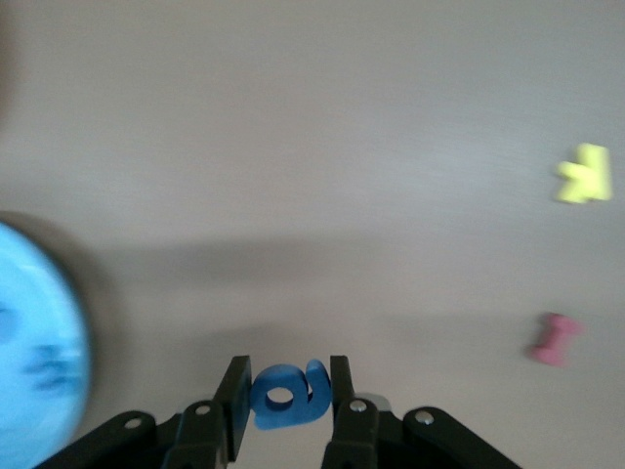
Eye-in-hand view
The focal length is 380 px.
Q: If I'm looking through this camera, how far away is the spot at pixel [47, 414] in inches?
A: 10.2
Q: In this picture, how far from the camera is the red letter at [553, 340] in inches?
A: 9.5
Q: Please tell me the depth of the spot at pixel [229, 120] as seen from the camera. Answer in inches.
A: 9.6
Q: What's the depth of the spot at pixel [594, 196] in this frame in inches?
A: 9.2
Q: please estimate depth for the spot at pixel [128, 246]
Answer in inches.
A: 10.0
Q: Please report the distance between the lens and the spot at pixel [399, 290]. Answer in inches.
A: 9.7
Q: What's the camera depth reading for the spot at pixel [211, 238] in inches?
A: 9.8
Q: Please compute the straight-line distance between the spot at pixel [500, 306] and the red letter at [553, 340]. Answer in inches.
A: 1.6
